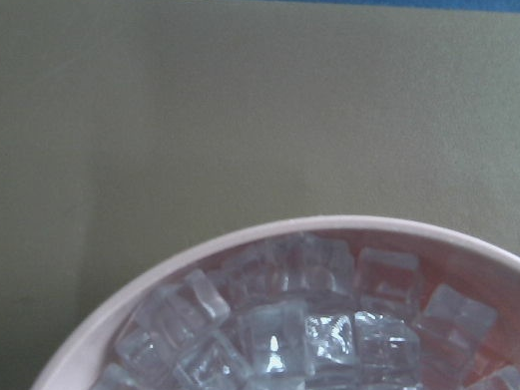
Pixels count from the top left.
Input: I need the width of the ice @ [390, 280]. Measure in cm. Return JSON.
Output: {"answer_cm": 2.5}
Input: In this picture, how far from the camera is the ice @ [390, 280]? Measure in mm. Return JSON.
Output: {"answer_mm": 175}
